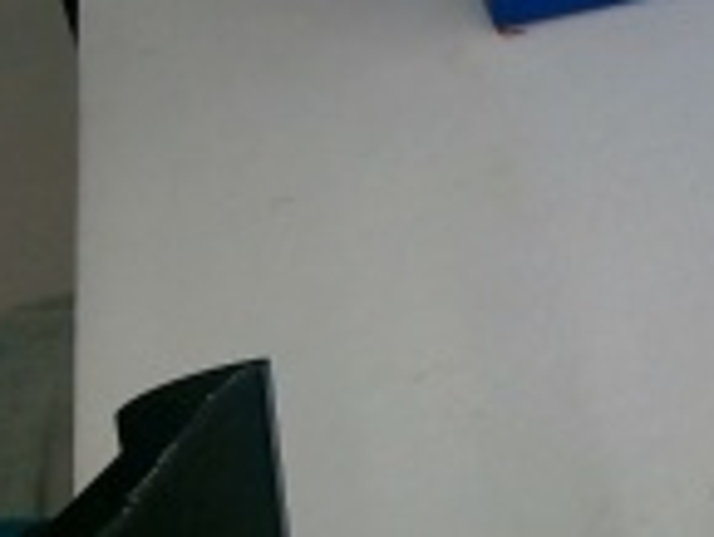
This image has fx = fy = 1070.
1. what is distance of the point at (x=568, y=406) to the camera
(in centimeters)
Roughly 27.4 cm
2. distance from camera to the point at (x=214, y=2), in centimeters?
Roughly 42.1 cm
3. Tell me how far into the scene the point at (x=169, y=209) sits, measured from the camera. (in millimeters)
Roughly 352 mm
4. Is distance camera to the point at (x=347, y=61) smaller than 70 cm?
Yes
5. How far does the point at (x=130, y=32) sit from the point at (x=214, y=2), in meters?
Roughly 0.031 m
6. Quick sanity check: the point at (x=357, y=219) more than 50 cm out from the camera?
No
